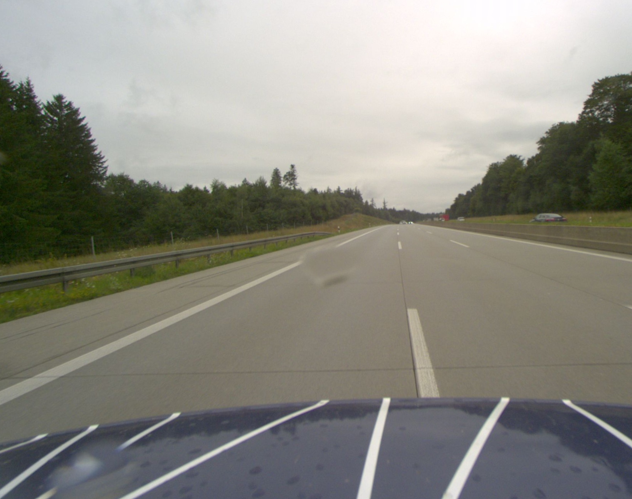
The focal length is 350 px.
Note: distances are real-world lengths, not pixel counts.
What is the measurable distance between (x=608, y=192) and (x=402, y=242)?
55.5 metres

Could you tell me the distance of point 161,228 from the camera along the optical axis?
3156 inches

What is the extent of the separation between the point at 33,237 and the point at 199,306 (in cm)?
4960

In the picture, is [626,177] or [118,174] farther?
[118,174]

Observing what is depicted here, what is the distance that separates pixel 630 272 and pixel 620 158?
64279 millimetres

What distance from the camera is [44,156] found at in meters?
57.9

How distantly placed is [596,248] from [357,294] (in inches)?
478

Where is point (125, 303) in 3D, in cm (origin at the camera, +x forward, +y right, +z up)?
(894, -401, -115)

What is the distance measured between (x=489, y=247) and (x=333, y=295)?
12.1 meters

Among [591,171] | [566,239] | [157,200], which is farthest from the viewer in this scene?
[157,200]

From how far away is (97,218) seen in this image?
216 ft

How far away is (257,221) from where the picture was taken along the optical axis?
8388cm

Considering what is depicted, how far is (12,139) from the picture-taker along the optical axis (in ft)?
157

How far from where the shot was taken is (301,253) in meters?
19.0

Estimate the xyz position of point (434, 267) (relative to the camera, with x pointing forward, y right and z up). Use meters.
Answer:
(11.20, 4.04, -0.62)

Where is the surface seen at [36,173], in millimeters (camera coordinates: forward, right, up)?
(52929, -34548, 10075)

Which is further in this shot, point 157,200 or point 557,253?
point 157,200

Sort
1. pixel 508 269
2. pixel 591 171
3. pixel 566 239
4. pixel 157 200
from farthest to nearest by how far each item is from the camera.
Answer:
pixel 157 200 > pixel 591 171 > pixel 566 239 > pixel 508 269

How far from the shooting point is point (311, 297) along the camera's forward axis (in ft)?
26.4

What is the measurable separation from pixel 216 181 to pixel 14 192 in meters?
41.2

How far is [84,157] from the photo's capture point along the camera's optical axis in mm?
64065

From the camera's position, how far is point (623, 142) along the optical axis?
180ft

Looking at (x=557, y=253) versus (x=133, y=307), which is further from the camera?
(x=557, y=253)
